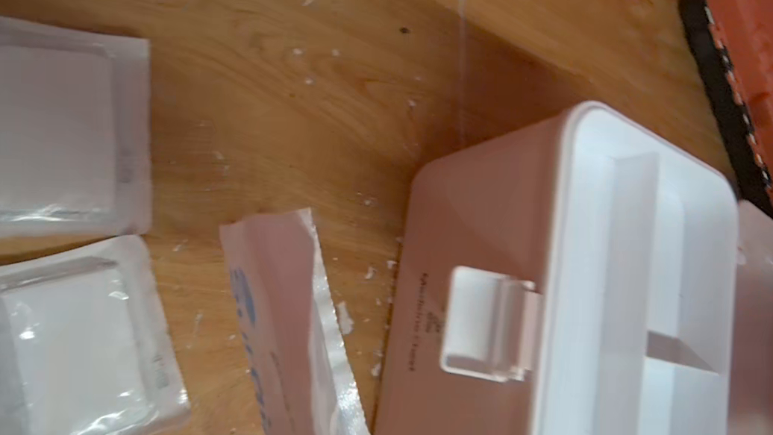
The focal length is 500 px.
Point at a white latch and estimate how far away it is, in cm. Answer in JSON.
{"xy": [492, 307], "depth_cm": 22.9}
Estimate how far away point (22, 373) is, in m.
0.232
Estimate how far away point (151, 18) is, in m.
0.270
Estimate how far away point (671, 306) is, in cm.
30.9
